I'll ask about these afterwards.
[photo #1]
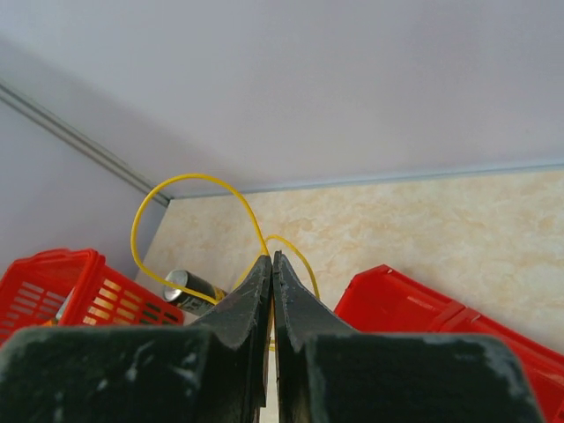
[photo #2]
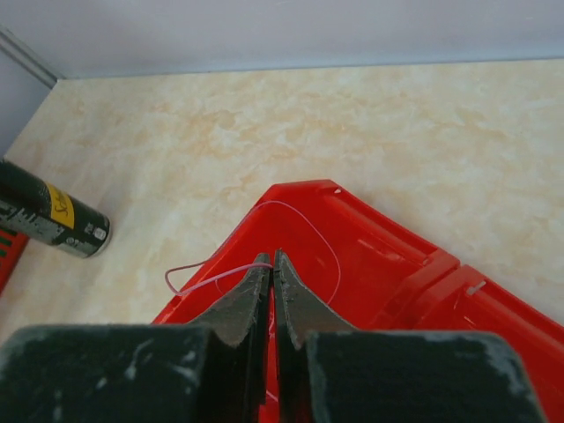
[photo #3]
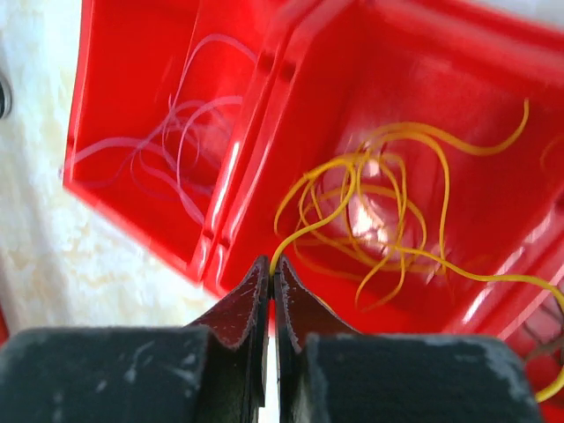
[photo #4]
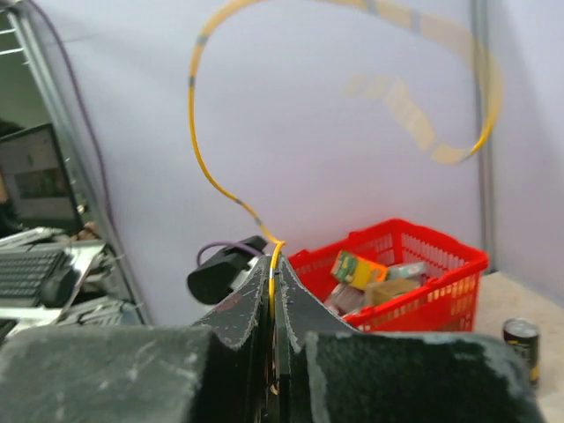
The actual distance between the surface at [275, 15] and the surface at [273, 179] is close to 14.7 inches.
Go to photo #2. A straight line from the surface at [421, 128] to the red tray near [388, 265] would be 5.5 inches long.
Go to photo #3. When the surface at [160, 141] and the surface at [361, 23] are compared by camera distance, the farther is the surface at [160, 141].
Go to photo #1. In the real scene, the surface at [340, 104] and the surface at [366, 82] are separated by 2.2 inches, point to point.
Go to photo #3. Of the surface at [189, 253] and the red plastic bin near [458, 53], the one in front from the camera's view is the red plastic bin near [458, 53].
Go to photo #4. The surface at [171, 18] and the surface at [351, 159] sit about 20.7 inches from each other.
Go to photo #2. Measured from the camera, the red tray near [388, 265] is 9.8 inches away.
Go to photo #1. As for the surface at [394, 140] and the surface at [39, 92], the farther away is the surface at [39, 92].
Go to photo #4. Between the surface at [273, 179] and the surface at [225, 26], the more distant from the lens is the surface at [273, 179].
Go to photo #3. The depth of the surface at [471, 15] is 5.7 inches.
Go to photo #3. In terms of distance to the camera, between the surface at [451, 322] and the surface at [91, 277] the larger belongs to the surface at [91, 277].
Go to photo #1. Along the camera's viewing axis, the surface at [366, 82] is 17.6 inches out.
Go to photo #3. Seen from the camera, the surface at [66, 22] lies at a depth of 11.5 inches.
